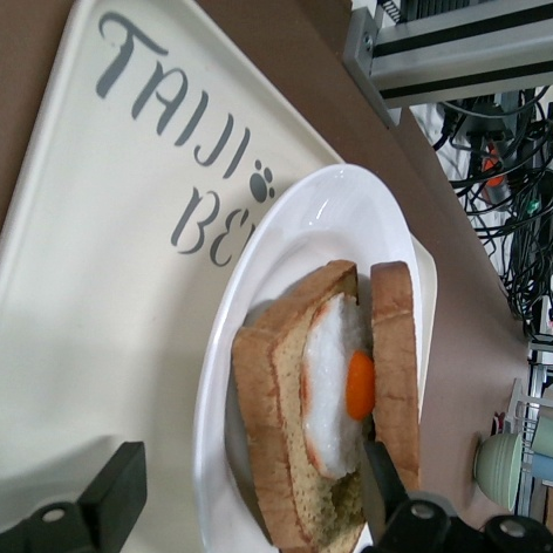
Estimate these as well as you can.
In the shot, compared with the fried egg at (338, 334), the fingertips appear lower.
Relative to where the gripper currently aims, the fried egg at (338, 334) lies 3.7 centimeters right and 3.4 centimeters up.
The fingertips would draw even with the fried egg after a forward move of 5.9 centimeters.
